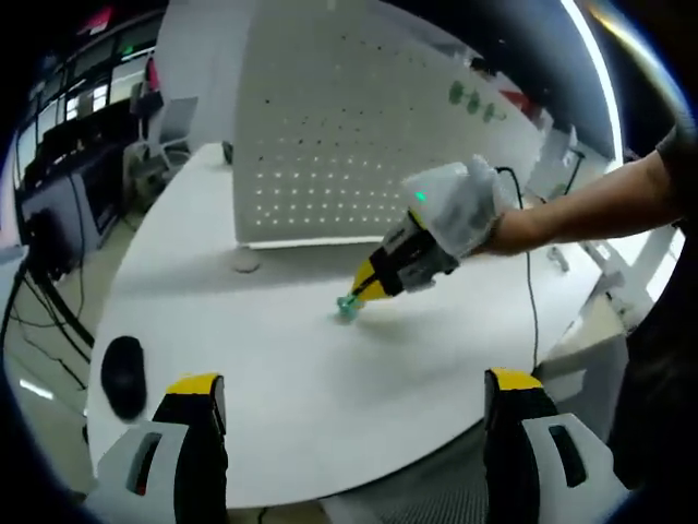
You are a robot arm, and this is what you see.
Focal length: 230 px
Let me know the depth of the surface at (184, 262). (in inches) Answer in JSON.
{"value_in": 11.9}

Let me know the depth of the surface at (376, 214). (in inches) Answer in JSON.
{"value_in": 16.1}

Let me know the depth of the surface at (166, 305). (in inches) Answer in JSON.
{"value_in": 9.4}

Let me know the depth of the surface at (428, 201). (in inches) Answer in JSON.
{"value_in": 6.2}

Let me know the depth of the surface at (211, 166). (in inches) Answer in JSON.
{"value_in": 23.9}

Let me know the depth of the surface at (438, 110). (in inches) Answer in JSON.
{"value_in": 11.7}

